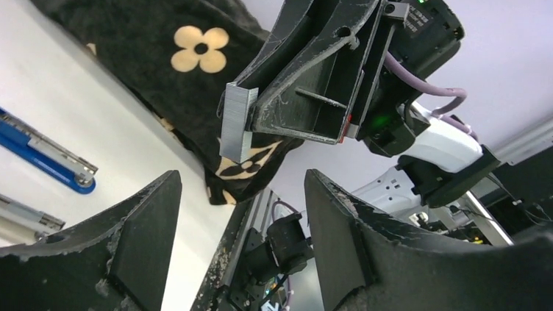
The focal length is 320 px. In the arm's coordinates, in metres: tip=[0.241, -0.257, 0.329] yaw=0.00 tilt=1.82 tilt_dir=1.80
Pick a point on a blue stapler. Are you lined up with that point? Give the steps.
Blue stapler: pixel (10, 132)
Where the gripper would land if it went straight down: below the image
Offset right in the image: about -0.148 m
Offset up in the image: about 0.236 m
Image right, in the arm's axes = (cos(yaw), sin(yaw)) = (cos(0.00), sin(0.00)) = (1.000, 0.000)
Image up, in the arm's axes = (-sin(yaw), cos(yaw)) = (0.000, 1.000)
Move = offset right * image right + offset up * image up = -0.148 * (1.000, 0.000) + 0.236 * (0.000, 1.000) = (-0.148, 0.236) m
Target = tip + move = (0.241, -0.257) + (-0.148, 0.236) = (0.093, -0.021) m
Distance to move = sqrt((-0.148)^2 + 0.236^2) = 0.279 m
Lined up (within 0.02 m)? 0.279 >= 0.02, so no
